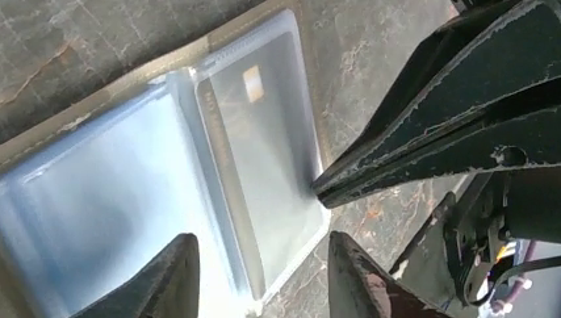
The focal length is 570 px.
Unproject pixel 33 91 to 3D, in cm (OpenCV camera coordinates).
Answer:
(-6.4, -1.7, 14.5)

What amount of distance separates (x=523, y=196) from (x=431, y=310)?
1.162 feet

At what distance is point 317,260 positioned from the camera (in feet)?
0.839

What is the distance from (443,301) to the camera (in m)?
0.375

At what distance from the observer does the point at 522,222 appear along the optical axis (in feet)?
1.359

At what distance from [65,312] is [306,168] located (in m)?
0.110

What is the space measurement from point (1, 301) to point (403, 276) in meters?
0.238

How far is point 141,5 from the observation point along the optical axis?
17.1cm

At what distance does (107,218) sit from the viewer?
15.2 centimetres

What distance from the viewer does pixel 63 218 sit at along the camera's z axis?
0.467ft

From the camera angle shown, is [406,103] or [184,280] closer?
[184,280]

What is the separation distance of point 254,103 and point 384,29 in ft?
0.407

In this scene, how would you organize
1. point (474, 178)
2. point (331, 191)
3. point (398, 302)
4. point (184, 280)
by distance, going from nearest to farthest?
1. point (398, 302)
2. point (184, 280)
3. point (331, 191)
4. point (474, 178)

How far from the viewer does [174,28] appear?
18.2cm

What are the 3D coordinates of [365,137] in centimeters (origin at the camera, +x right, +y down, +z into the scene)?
(3.1, -0.8, 20.7)

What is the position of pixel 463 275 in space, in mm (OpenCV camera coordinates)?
(121, 78, 378)

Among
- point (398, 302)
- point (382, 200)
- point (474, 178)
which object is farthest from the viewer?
point (474, 178)

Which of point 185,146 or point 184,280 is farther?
point 185,146

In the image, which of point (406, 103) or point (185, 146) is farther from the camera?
point (406, 103)

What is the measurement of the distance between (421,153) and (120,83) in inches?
3.95

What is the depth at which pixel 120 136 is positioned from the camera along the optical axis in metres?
0.153

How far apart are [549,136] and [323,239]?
0.396 feet

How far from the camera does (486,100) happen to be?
16.8cm
